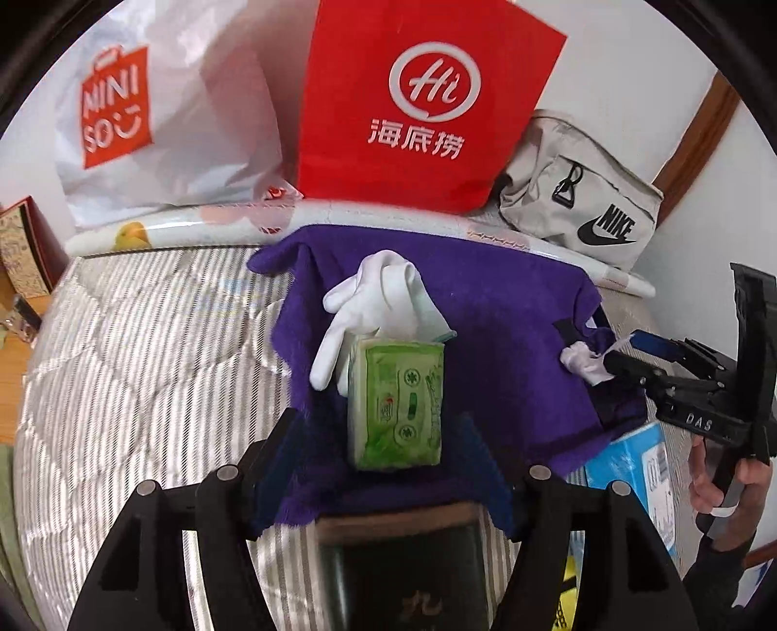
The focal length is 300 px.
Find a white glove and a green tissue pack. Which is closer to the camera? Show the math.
White glove: pixel (379, 296), depth ≈ 17.7 cm
Green tissue pack: pixel (398, 403), depth ≈ 15.5 cm
Depths: 15.5 < 17.7
Answer: green tissue pack
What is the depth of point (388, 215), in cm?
25.1
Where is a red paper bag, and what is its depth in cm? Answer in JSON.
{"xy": [423, 107], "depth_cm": 21.4}
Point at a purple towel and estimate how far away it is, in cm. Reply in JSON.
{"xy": [510, 316], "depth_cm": 27.2}
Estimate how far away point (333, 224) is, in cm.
23.1
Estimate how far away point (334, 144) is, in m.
0.245
